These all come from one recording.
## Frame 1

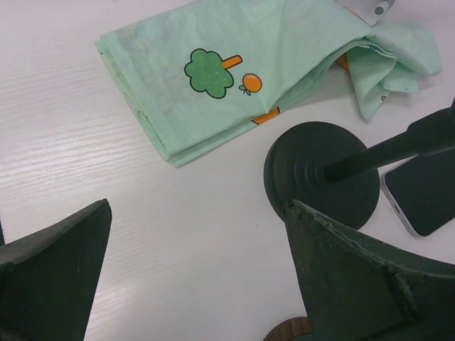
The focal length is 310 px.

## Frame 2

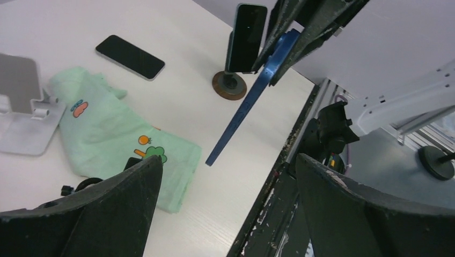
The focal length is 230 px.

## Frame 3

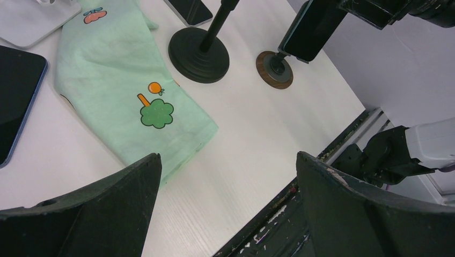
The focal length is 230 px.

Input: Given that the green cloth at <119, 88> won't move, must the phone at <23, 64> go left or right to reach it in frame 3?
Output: right
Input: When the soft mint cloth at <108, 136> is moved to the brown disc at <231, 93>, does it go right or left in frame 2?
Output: right
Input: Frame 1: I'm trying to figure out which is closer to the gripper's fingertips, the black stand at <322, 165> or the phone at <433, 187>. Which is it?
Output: the black stand
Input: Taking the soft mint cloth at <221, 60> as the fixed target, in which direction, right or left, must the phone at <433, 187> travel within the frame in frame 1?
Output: left
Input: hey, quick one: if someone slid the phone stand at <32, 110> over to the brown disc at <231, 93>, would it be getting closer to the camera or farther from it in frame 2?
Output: farther
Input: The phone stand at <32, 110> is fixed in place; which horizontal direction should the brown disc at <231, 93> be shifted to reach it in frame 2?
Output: left
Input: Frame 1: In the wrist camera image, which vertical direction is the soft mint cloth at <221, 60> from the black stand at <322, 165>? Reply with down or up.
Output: up
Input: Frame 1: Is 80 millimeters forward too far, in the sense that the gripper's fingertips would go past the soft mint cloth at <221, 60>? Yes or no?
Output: no
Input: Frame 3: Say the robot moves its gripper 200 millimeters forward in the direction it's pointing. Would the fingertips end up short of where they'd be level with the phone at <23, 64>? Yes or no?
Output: no
